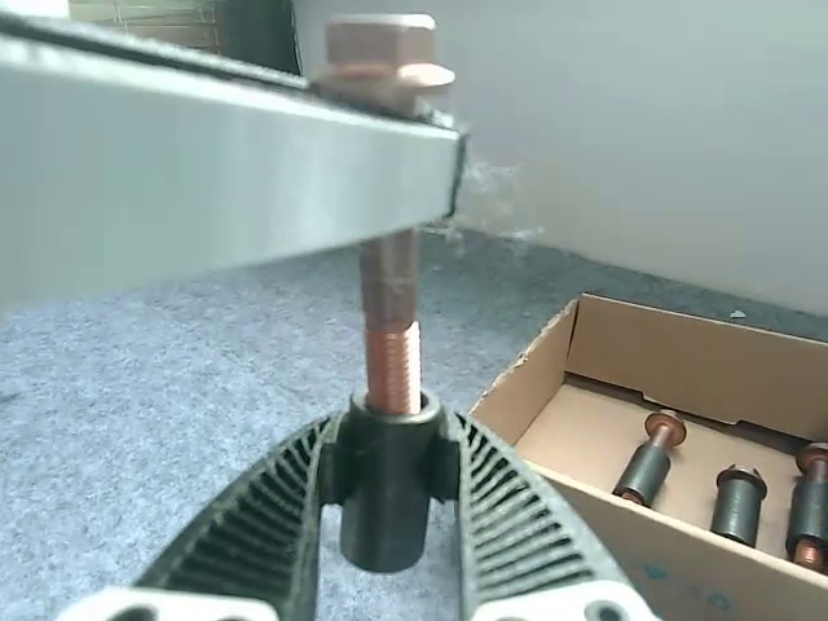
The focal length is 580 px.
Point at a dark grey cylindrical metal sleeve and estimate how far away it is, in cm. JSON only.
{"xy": [386, 446], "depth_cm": 11.1}
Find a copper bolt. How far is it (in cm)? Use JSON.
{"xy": [381, 54], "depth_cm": 8.6}
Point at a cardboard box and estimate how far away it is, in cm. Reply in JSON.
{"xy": [611, 361], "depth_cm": 35.1}
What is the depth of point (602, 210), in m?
0.51
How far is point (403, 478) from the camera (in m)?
0.12
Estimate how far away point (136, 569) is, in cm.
26.9
